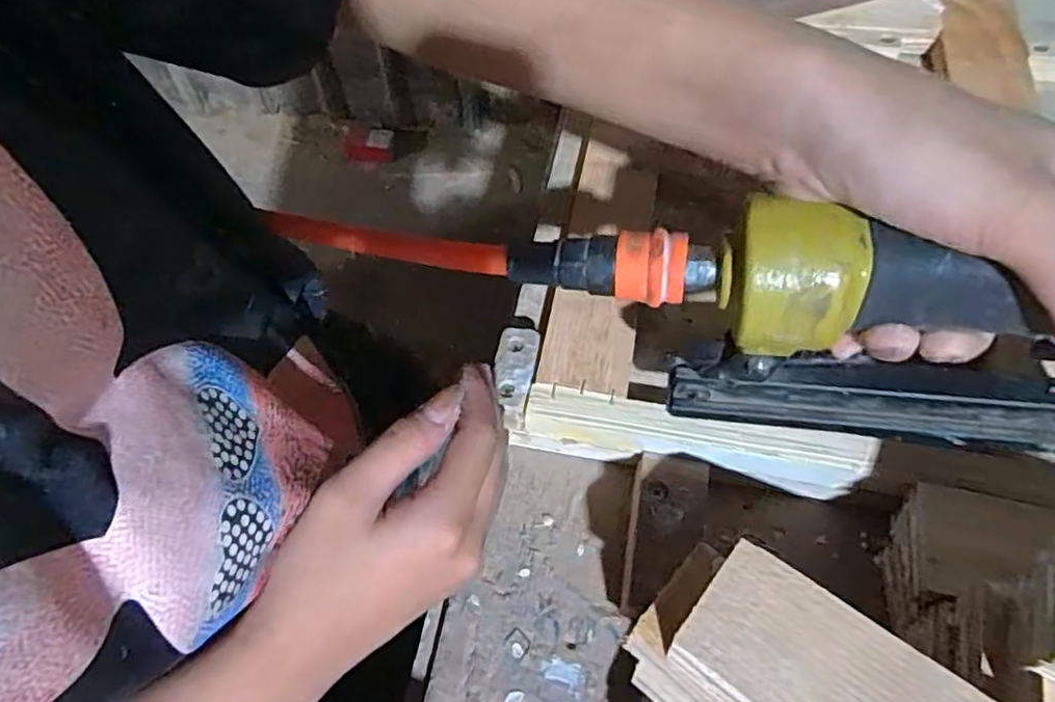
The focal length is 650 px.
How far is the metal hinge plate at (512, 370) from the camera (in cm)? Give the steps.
Edge pixels: (526, 326), (508, 414)
Actual size ≈ 4.9 cm
Size in pixels = √((526 - 508)² + (414 - 326)²) = 90 px
Distance = focal length · actual size / size in pixels = 650 · 4.9 / 90 = 35.4 cm
